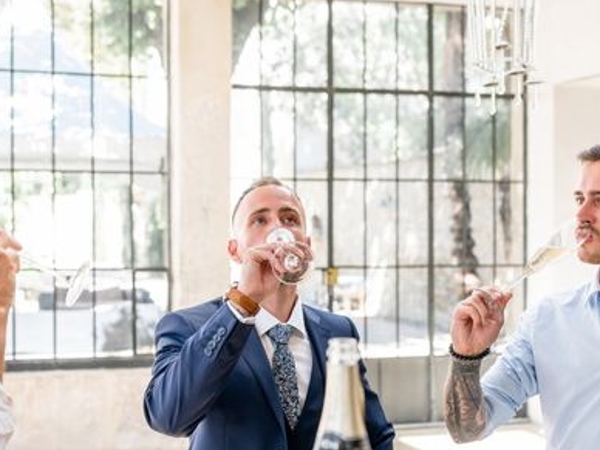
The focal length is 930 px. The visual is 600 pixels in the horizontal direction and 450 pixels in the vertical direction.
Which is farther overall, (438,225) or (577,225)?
(438,225)

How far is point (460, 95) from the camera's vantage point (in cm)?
739

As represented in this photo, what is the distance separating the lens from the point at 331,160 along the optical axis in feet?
23.3

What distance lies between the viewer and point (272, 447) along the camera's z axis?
174 cm

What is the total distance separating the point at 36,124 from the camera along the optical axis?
649 cm

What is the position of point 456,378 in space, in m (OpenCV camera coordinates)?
(0.33, 0.33, 1.98)

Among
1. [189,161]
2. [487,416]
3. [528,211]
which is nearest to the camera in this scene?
[487,416]

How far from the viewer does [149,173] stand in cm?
665

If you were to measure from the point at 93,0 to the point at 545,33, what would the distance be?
139 inches

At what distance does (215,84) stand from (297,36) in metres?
0.89

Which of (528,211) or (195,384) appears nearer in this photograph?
(195,384)

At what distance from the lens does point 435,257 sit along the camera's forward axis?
7321 millimetres

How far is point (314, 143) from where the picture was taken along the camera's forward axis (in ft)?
23.2

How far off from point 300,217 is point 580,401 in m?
0.75

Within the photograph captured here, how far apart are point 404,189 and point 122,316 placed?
2.39 metres

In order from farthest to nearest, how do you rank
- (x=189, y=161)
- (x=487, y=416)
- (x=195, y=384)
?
1. (x=189, y=161)
2. (x=487, y=416)
3. (x=195, y=384)

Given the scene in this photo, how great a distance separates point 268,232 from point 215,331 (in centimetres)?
30

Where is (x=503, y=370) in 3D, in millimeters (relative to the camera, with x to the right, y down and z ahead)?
(474, 339, 2166)

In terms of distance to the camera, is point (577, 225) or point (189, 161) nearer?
point (577, 225)

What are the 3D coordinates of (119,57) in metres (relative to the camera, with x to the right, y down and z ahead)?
(-1.29, -1.20, 6.62)

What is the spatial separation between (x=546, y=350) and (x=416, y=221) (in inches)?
204

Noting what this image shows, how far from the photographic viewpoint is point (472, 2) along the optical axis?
6.25 ft

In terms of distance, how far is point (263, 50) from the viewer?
6.94 metres
